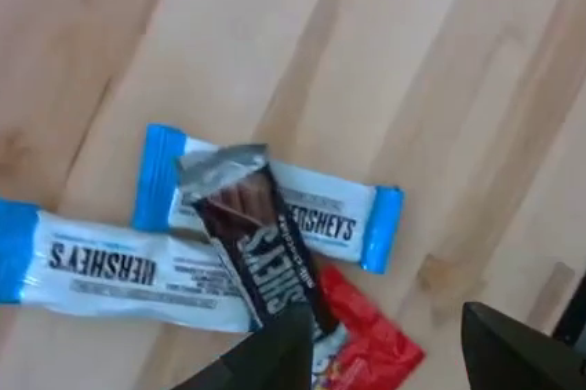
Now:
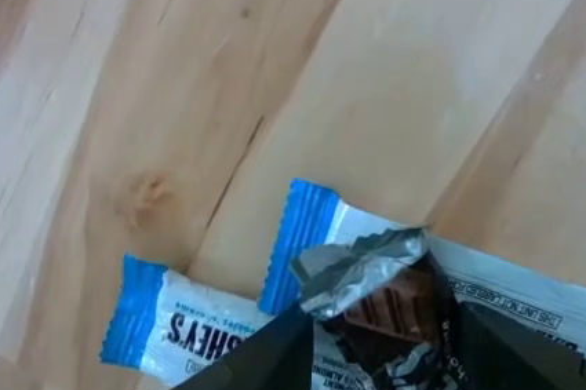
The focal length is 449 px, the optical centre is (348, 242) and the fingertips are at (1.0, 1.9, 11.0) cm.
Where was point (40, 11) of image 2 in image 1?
out of view
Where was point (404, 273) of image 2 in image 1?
[251, 175]
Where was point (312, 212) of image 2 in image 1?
[167, 147]
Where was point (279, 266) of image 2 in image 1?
[145, 191]
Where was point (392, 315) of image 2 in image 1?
[242, 203]
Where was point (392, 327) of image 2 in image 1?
[242, 211]
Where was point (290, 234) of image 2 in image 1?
[151, 166]
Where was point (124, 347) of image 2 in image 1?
[1, 285]
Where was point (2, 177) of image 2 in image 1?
out of view
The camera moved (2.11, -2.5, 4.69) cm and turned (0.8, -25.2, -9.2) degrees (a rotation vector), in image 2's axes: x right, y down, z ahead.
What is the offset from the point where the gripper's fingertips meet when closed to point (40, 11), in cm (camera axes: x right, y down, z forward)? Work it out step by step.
Same point in image 1: out of view, so can't triangulate
Depth: about 10.5 cm
Right of the camera = (x - centre x) * depth / focal length = (40 - 348) * 10.5 / 449 = -7.2 cm
Down from the camera = (y - centre y) * depth / focal length = (11 - 242) * 10.5 / 449 = -5.4 cm
Offset = (right, down, depth) - fingertips = (-7.2, -5.4, 10.5) - (1.0, 1.9, 11.0) = (-8.2, -7.3, -0.5) cm
Would closing now pinch that exact spot? no
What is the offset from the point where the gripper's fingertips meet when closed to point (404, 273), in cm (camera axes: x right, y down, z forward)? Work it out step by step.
Same point in image 1: (251, 175)
Lens distortion: small
Without the rotation = (251, 175) rotated by (-0.8, 25.2, 9.2) degrees = (463, 182)
Disparity in y = 182 - 273 = -91 px
Pixels from centre = 182 - 242 = -60 px
Depth = (focal length * move down - pixels from centre * move ahead) / disparity = (449 * (-2.5) - (-60) * 4.69) / (-91) = (-1122.5 - (-281.4)) / (-91) = -841.1 / (-91) = 9.2 cm
Right of the camera = (x - centre x) * depth / focal length = (404 - 348) * 9.2 / 449 = 1.1 cm
Down from the camera = (y - centre y) * depth / focal length = (273 - 242) * 9.2 / 449 = 0.6 cm
Offset = (right, down, depth) - fingertips = (1.1, 0.6, 9.2) - (1.0, 1.9, 11.0) = (0.1, -1.3, -1.8) cm
Would closing now pinch that exact spot? maybe
